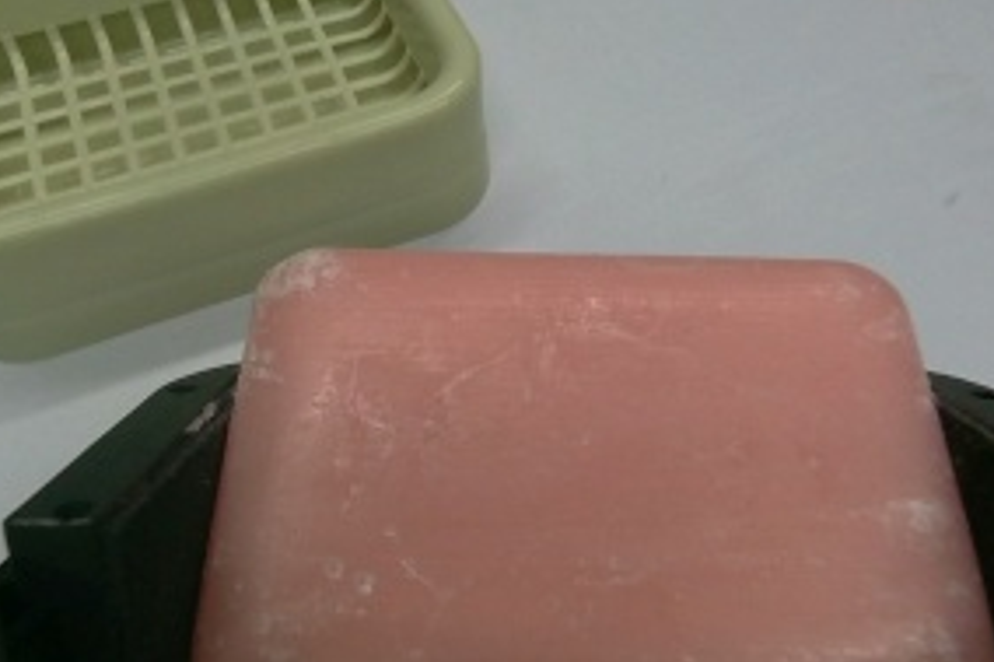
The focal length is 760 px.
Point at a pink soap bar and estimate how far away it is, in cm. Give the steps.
Pixel: (593, 527)
Opposite edges: (221, 494), (959, 509)
Span in the image = √((959 - 221)² + (509 - 494)²) = 738 px
Physical span ≈ 7.1 cm
Distance = focal length · physical span / span in the image = 760 · 7.1 / 738 = 7.3 cm
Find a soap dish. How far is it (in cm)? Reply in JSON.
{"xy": [152, 113], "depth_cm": 16.9}
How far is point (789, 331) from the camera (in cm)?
7.9
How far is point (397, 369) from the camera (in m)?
0.078
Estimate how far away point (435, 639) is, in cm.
6.6
